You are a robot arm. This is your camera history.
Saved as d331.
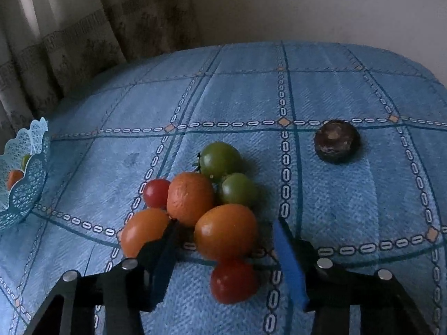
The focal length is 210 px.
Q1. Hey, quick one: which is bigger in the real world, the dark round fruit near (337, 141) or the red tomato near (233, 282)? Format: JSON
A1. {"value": "dark round fruit"}

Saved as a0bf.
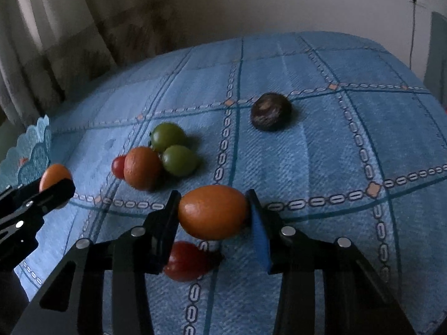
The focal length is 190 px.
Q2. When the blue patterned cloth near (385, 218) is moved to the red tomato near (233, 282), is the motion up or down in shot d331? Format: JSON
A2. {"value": "down"}

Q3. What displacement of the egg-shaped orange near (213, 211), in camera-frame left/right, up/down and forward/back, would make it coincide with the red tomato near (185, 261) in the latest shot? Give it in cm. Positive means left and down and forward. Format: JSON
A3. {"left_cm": 2, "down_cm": 3, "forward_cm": 0}

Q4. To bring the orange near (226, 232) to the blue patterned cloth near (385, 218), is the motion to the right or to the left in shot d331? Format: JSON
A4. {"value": "right"}

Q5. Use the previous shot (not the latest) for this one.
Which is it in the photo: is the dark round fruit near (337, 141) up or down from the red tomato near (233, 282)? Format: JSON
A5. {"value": "up"}

